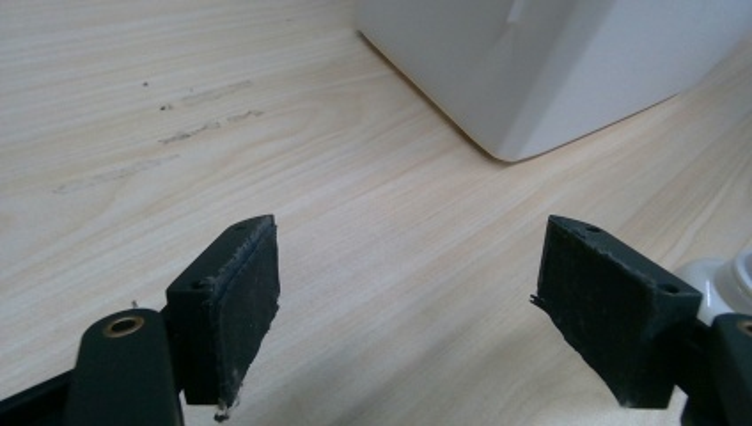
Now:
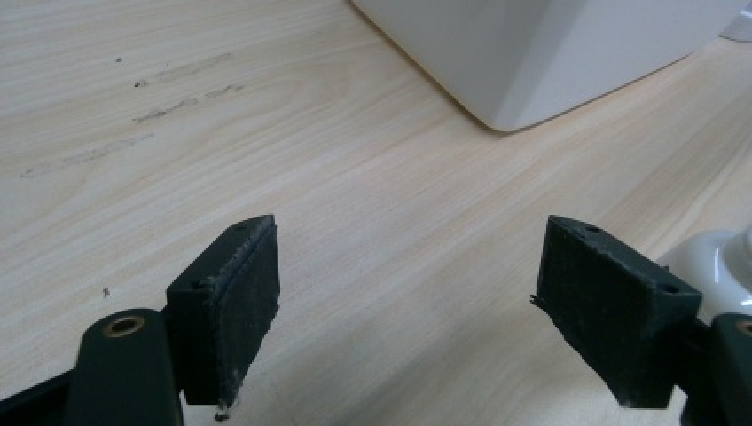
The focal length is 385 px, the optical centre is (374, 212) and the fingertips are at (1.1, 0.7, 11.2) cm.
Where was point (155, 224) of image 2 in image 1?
[180, 241]
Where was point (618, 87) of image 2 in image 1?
[613, 122]
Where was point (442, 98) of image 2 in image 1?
[449, 128]
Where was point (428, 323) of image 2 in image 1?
[440, 341]
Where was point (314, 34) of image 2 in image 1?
[329, 65]
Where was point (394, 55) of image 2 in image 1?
[404, 87]
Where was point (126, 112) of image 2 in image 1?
[153, 134]
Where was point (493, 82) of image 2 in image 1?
[500, 115]
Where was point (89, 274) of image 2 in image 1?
[118, 287]
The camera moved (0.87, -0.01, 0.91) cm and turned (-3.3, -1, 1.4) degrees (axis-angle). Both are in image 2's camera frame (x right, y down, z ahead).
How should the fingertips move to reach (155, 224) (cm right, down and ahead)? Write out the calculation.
In image 1: (180, 241)
Lens distortion: small
Corrected for the turn = (180, 241) rotated by (3.3, 1, -1.4) degrees = (189, 223)
Parallax in x = 189 - 155 = 34 px
Pixels from centre = 189 - 374 = -185 px
Depth = (focal length * move right - pixels from centre * move ahead) / parallax = (385 * 0.87 - (-185) * 0.91) / 34 = (334.95 - (-168.35)) / 34 = 503.3 / 34 = 14.8 cm
Right of the camera = (x - centre x) * depth / focal length = (155 - 374) * 14.8 / 385 = -8.4 cm
Down from the camera = (y - centre y) * depth / focal length = (224 - 212) * 14.8 / 385 = 0.5 cm
Offset = (right, down, depth) - fingertips = (-8.4, 0.5, 14.8) - (1.1, 0.7, 11.2) = (-9.5, -0.2, 3.6) cm
Between the fingers? no
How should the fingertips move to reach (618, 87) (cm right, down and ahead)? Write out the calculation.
In image 1: (613, 122)
Lens distortion: small
Corrected for the turn = (613, 122) rotated by (3.3, 1, -1.4) degrees = (624, 91)
Parallax in x = 624 - 618 = 6 px, too small to triangulate
Estimated depth: about 21.9 cm
Right of the camera = (x - centre x) * depth / focal length = (618 - 374) * 21.9 / 385 = 13.9 cm
Down from the camera = (y - centre y) * depth / focal length = (87 - 212) * 21.9 / 385 = -7.1 cm
Offset = (right, down, depth) - fingertips = (13.9, -7.1, 21.9) - (1.1, 0.7, 11.2) = (12.8, -7.8, 10.7) cm
Between the fingers? no
